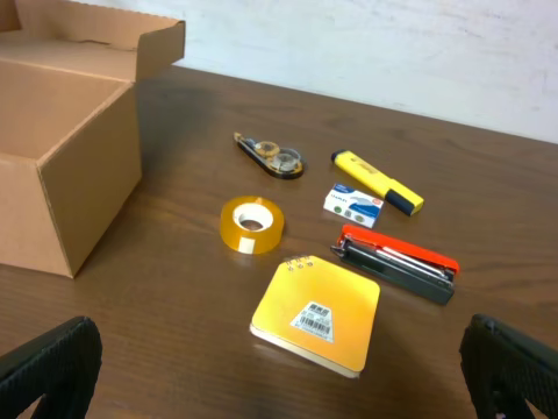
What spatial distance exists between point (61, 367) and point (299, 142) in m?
0.418

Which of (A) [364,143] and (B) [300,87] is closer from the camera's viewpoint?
(A) [364,143]

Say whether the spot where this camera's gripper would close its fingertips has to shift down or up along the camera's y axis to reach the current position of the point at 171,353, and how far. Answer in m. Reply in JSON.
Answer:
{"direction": "down", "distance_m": 0.059}

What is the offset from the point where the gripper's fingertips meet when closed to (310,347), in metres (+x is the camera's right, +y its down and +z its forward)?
(0.022, 0.057, 0.154)

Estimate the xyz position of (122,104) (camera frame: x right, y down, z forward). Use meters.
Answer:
(-0.126, -0.085, 0.301)

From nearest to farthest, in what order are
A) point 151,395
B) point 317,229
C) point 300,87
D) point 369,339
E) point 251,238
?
point 151,395, point 369,339, point 251,238, point 317,229, point 300,87

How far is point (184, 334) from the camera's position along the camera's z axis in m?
0.256

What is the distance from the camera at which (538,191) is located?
466 mm

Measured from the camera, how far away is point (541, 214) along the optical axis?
1.398 ft

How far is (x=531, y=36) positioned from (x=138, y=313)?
0.582 m

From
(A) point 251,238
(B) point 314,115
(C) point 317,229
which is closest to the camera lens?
(A) point 251,238

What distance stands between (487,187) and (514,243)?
0.314 ft

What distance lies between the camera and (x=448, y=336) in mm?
284

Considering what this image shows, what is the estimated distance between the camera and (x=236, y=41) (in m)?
0.567

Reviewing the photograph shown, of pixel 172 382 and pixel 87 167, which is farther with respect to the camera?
pixel 87 167

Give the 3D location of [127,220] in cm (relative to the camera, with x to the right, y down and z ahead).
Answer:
(-13.3, 1.0, 33.0)

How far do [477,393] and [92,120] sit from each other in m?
0.267

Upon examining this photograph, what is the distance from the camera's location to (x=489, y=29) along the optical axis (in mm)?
504

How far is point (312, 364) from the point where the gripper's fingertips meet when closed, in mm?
174

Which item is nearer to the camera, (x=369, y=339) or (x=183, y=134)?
(x=369, y=339)

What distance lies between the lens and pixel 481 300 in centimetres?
31.6

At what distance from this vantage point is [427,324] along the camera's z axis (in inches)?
11.46

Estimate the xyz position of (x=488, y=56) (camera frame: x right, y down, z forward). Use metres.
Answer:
(0.293, -0.213, 0.523)

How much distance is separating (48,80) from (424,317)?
37.3cm

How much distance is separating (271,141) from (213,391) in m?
0.308

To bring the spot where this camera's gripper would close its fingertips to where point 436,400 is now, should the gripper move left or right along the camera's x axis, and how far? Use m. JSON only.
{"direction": "right", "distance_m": 0.104}

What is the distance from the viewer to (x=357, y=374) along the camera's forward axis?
0.244 meters
